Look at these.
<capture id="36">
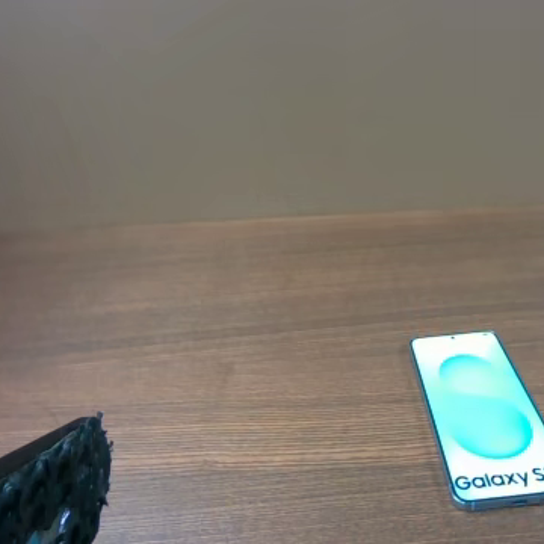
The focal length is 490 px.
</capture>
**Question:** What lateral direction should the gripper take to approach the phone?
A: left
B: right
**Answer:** B

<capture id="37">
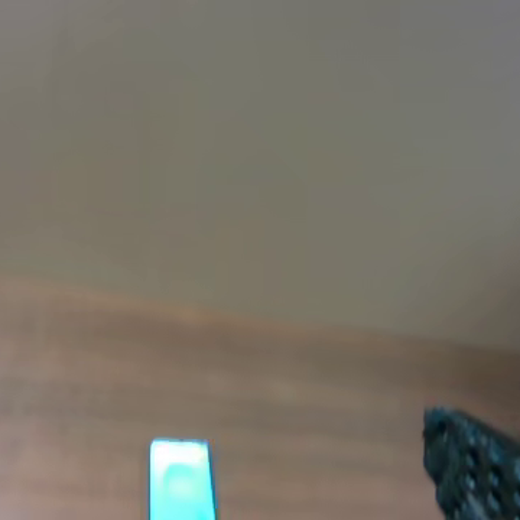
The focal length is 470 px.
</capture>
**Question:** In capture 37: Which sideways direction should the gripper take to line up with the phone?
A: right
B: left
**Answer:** B

